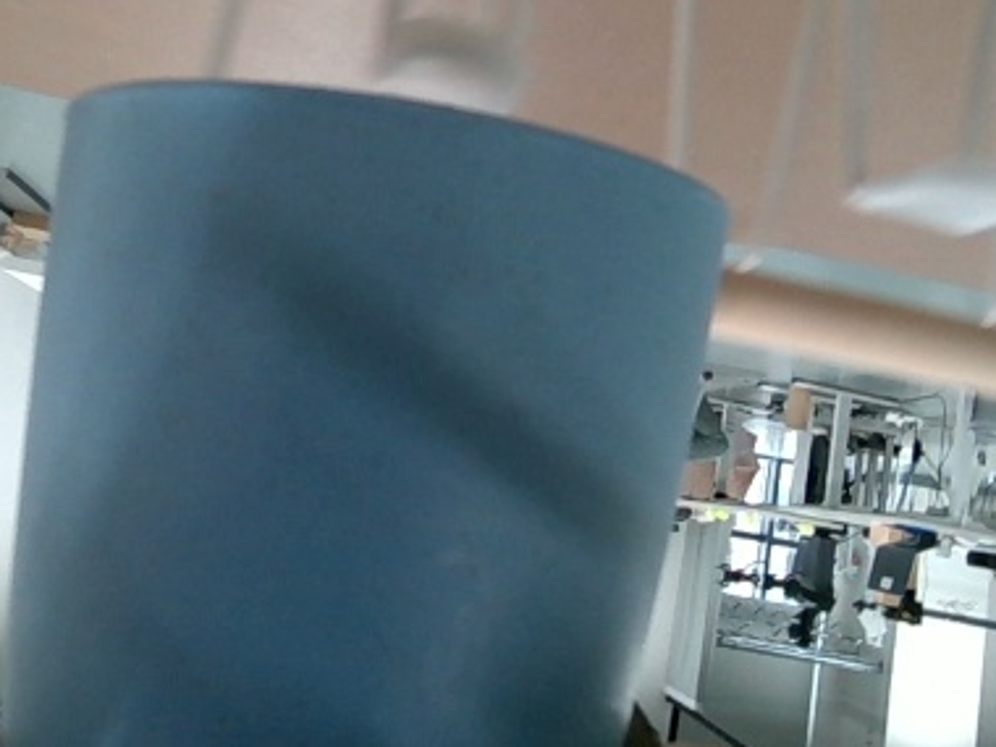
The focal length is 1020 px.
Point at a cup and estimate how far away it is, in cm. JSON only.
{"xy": [339, 507], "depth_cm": 10.3}
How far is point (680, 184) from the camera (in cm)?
12.1
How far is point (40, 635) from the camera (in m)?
0.108
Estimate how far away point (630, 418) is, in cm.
11.2
